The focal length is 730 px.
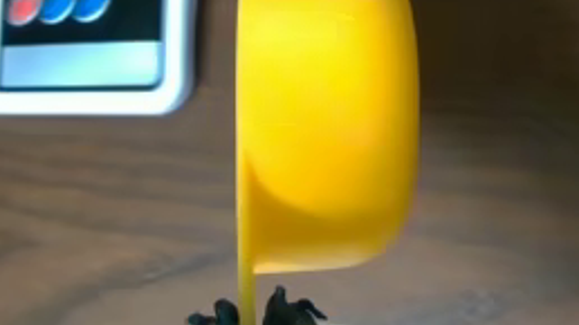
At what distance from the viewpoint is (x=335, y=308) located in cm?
22.8

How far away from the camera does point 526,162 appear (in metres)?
0.22

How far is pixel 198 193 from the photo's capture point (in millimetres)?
245

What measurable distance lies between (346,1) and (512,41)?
0.13 meters

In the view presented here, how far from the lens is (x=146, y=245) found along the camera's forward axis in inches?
9.75

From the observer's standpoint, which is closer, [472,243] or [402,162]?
[402,162]

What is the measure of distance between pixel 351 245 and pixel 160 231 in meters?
0.14

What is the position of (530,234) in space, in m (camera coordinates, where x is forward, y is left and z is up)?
(0.217, -0.069, -0.020)

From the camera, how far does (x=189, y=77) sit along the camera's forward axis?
24.2 cm

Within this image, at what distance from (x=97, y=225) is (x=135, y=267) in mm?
21

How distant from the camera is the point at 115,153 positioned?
0.26 m

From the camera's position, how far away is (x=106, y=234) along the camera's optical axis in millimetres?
253

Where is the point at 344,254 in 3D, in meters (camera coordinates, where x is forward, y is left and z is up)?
(0.116, -0.008, -0.014)

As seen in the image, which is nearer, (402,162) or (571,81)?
(402,162)

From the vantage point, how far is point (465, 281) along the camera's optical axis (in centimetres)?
22.0

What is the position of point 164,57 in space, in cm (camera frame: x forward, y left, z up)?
(23.8, 4.2, 3.5)

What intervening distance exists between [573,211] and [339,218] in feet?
0.41

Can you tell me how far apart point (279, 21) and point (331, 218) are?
3.1 centimetres

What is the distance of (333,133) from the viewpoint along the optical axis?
11.1 cm
